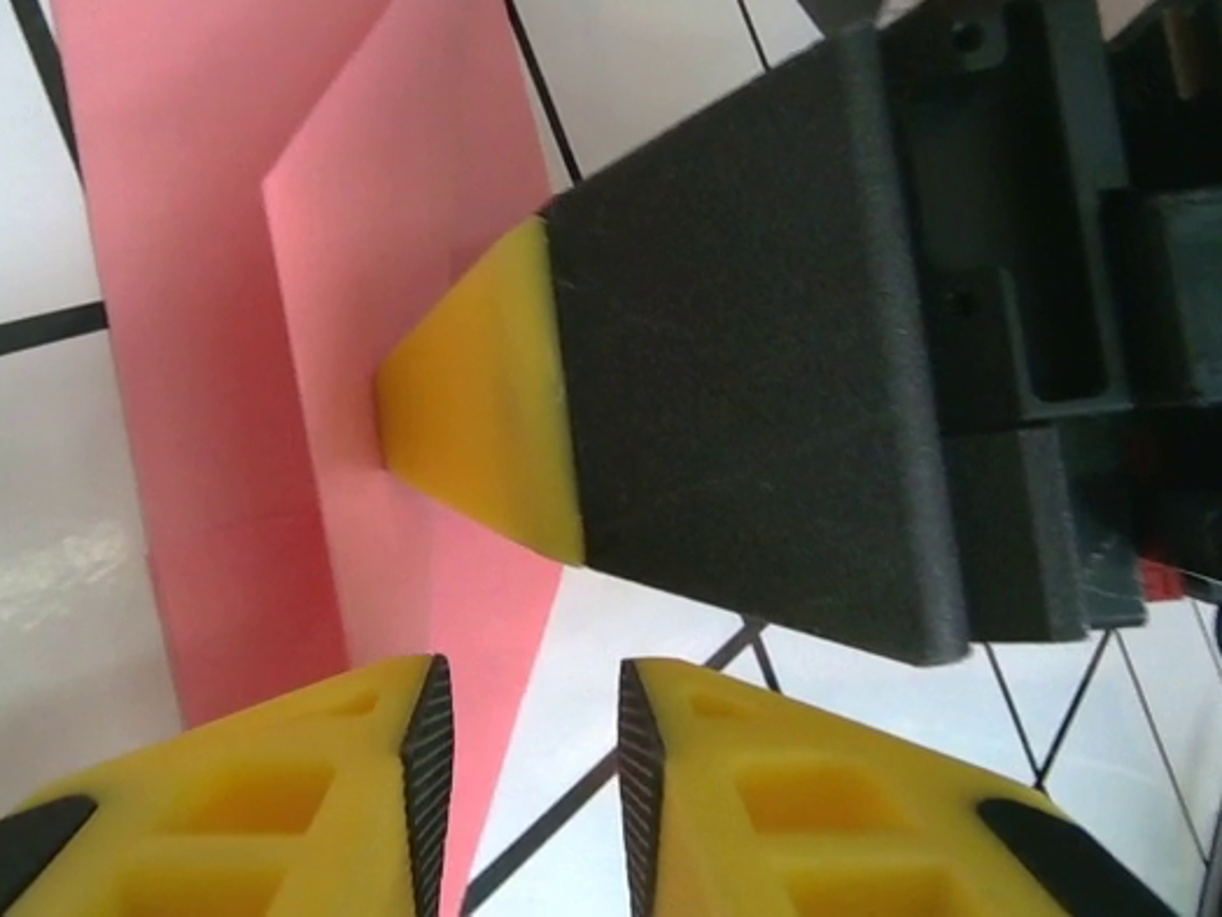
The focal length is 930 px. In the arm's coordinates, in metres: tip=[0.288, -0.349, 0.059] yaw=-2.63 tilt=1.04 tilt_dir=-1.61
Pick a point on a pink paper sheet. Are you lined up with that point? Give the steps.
Pink paper sheet: pixel (234, 54)
Where the gripper would land if lowered vertically: (293, 702)
Error right in the picture ~ -0.022 m
Error up in the picture ~ 0.098 m
Picture right, in the arm's axes = (cos(yaw), sin(yaw)) = (cos(-2.63), sin(-2.63)) = (-0.872, -0.490)
Picture up, in the arm's axes = (-sin(yaw), cos(yaw)) = (0.490, -0.872)
Move = error right * picture right + error up * picture up = -0.022 * (-0.872, -0.490) + 0.098 * (0.490, -0.872) = (0.067, -0.075) m
Target = tip + move = (0.288, -0.349) + (0.067, -0.075) = (0.355, -0.424) m
Length of the move = sqrt(0.067**2 + (-0.075)**2) = 0.101 m
Lined up (within 0.02 m)? 0.101 >= 0.02, so no
